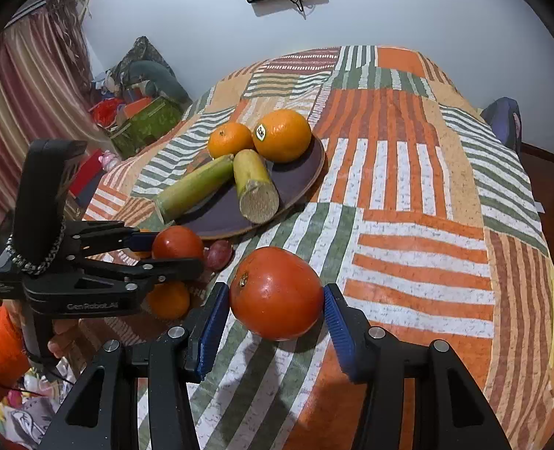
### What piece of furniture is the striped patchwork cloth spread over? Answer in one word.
Table

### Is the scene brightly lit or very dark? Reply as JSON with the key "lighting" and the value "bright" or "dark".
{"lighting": "bright"}

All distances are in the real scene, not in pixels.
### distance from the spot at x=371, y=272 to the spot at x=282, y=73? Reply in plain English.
distance from the spot at x=371, y=272 to the spot at x=282, y=73 is roughly 21 inches

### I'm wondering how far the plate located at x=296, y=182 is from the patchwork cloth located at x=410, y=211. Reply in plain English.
The vector from the patchwork cloth located at x=410, y=211 to the plate located at x=296, y=182 has a length of 5 inches.

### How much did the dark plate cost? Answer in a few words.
Can't tell from the photo

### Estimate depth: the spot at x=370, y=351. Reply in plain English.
The spot at x=370, y=351 is at a depth of 3 inches.

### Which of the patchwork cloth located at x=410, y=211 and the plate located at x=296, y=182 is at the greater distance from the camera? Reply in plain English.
For the patchwork cloth located at x=410, y=211 versus the plate located at x=296, y=182, the deeper object is the plate.

